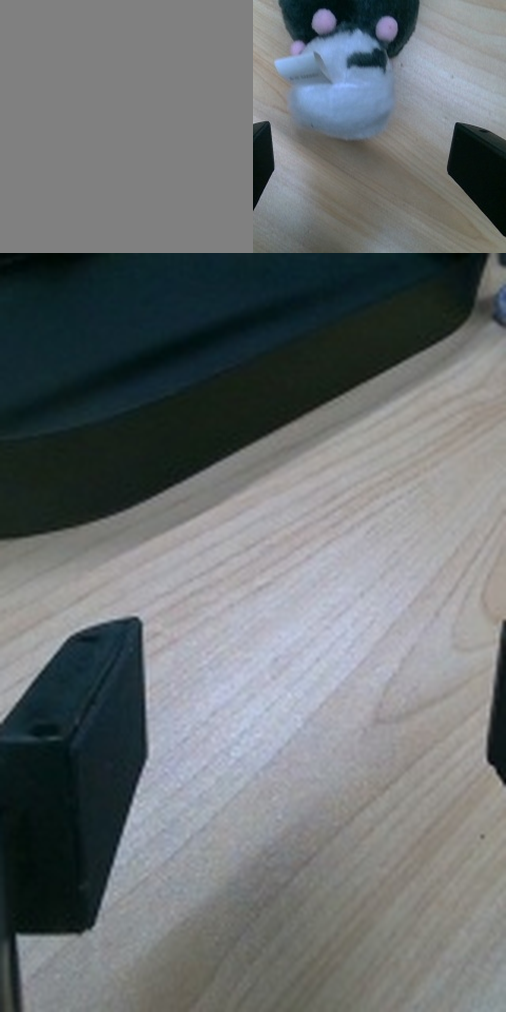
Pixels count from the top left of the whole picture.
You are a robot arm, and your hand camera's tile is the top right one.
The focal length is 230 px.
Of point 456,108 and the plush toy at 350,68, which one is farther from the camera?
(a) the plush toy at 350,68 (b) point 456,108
b
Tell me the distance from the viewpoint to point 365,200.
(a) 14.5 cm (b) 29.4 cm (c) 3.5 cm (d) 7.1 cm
a
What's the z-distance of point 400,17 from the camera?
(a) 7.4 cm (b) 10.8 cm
b
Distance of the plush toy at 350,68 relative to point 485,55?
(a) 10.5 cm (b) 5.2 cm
a
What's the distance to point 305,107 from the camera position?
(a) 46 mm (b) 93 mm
b
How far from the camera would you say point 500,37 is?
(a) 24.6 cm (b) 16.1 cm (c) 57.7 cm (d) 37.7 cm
b
